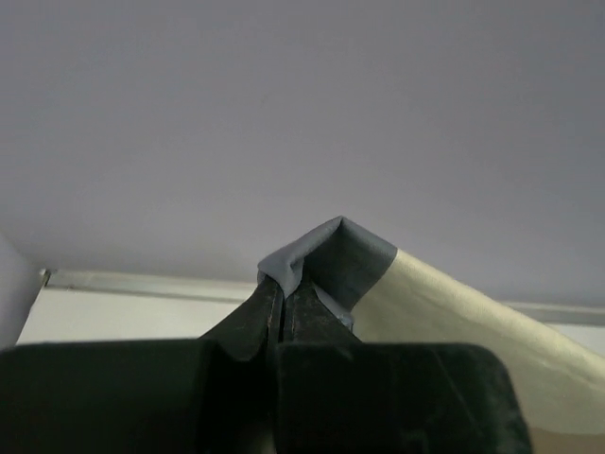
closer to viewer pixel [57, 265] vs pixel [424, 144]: pixel [424, 144]
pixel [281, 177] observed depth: 40 cm
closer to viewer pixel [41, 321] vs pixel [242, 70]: pixel [242, 70]
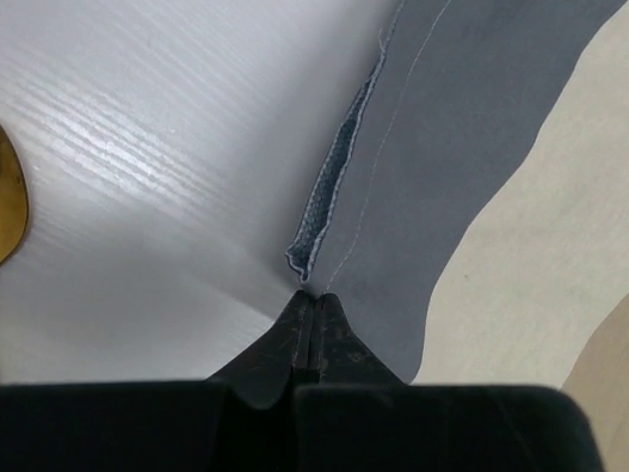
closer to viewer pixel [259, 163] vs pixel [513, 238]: pixel [259, 163]
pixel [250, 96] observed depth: 19 cm
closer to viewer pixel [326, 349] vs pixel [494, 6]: pixel [326, 349]
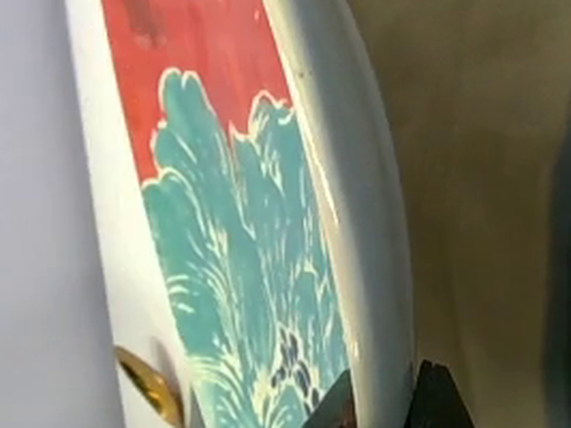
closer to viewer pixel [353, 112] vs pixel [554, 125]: pixel [353, 112]
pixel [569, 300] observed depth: 19 cm
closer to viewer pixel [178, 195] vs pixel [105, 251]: pixel [178, 195]
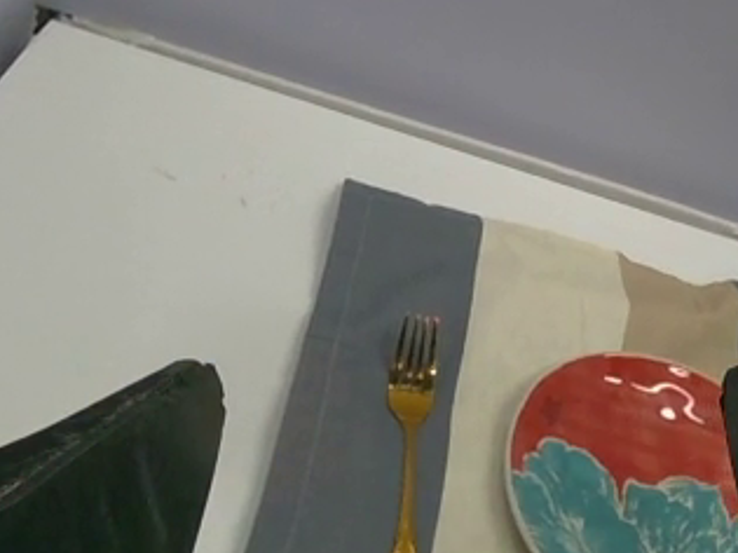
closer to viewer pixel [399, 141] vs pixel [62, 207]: pixel [62, 207]
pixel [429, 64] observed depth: 75 cm
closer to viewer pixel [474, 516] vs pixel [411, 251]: pixel [474, 516]
